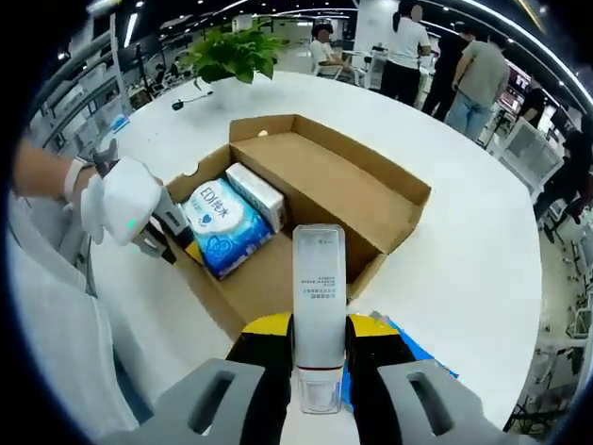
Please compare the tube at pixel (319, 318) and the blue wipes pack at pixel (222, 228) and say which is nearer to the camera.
tube
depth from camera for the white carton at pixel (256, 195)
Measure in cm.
26.5
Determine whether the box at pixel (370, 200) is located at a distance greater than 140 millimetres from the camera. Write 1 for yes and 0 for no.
1
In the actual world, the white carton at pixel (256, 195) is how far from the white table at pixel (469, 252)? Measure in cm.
38.5
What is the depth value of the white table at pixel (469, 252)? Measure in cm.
26.5
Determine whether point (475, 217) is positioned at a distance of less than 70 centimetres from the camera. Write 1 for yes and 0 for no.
1
